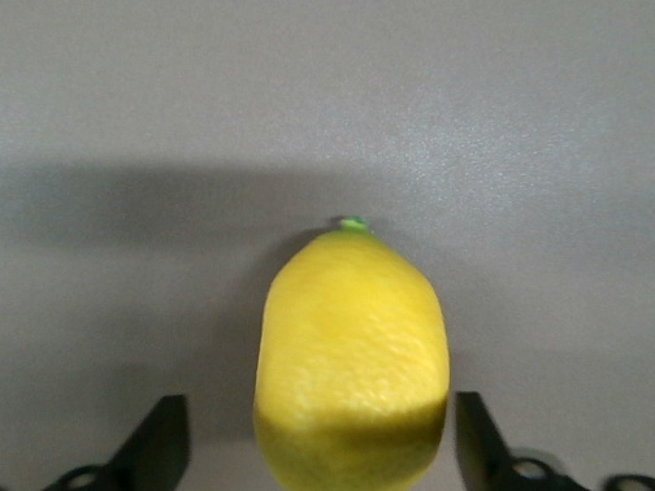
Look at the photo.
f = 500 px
**Question:** Tell me the distance between the camera and the lemon at pixel (352, 363).
**Answer:** Around 0.13 meters.

**Question:** If I'm looking through this camera, how far away is the surface at (420, 413)?
**Answer:** Around 0.13 meters.

**Question:** farther from camera: the surface at (79, 469) than the surface at (533, 435)? Yes or no?
**Answer:** No.

**Question:** How far from the camera would you say the surface at (96, 425) is?
**Answer:** Around 0.19 meters.

**Question:** What's the z-distance of the surface at (521, 296) from the camera?
**Answer:** Around 0.19 meters.

**Question:** Camera distance of the surface at (475, 195)?
**Answer:** Around 0.18 meters.

**Question:** Distance of the surface at (195, 348) from the lens?
**Answer:** Around 0.19 meters.

